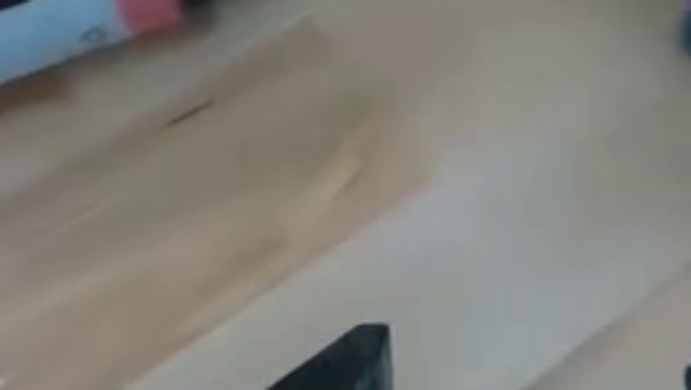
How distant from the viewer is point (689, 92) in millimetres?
173

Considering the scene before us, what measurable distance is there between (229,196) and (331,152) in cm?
2.1

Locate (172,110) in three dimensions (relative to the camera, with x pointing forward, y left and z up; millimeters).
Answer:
(173, 33, 17)

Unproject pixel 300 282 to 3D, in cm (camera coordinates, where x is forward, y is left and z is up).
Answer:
(16.3, 0.8, -1.7)

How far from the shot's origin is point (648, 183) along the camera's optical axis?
6.61 inches

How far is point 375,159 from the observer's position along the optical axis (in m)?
0.170

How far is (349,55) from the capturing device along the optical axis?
17.6 centimetres

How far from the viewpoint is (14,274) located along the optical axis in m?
0.164

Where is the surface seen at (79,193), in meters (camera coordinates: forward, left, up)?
(0.169, 0.050, 0.000)

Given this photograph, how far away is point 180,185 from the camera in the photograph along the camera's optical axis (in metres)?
0.169

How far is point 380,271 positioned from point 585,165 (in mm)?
48

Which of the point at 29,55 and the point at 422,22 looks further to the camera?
the point at 422,22

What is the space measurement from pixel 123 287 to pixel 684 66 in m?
0.123

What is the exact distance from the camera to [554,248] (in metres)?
0.164

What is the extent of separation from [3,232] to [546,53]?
0.368 ft

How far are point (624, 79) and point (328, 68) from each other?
0.063m

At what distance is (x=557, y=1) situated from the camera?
0.587 feet

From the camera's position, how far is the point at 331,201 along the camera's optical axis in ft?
0.550

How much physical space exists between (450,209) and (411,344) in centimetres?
2.8
